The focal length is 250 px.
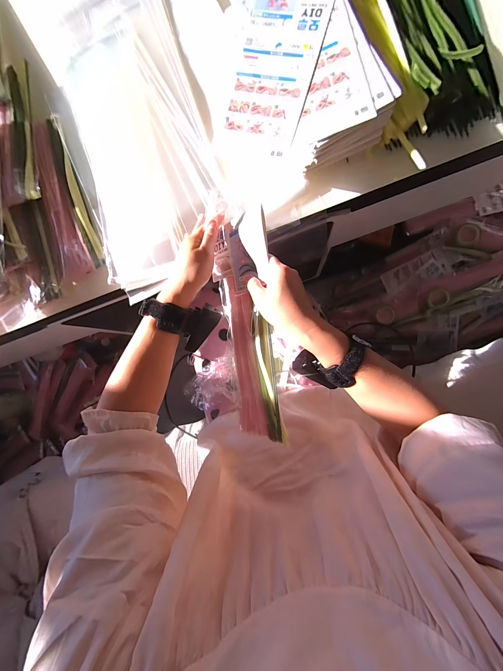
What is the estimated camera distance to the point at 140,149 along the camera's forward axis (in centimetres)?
44.2

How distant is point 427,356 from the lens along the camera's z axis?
79.2 cm

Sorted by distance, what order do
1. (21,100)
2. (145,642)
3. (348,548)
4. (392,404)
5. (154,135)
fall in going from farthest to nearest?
(21,100), (154,135), (392,404), (348,548), (145,642)

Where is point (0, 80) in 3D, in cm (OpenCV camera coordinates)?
(-47.0, -47.6, 48.1)

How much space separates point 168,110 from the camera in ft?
1.43

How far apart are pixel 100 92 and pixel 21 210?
0.25m

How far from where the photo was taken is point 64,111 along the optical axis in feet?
1.58

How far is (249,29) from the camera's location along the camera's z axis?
1.194 ft

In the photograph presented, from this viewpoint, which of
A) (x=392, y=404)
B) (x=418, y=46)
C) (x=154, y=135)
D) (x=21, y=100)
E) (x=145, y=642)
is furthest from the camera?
(x=21, y=100)

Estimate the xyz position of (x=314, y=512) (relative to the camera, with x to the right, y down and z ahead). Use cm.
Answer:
(7.2, 20.3, 28.7)

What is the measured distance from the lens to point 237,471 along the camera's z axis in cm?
41.5

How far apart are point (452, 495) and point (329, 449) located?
159 mm

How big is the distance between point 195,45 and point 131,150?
208mm

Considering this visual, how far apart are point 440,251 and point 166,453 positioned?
0.89 metres

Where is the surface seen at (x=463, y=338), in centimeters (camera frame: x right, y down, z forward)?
(62.5, 1.2, 76.0)

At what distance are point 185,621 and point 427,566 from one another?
0.593ft

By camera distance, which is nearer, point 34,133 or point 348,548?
point 348,548

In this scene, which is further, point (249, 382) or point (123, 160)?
point (123, 160)

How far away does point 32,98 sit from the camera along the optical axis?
485 mm

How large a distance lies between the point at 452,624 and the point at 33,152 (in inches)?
30.62

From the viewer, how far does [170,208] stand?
42.2 centimetres

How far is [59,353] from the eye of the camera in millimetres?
898

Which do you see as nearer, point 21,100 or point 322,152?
point 322,152
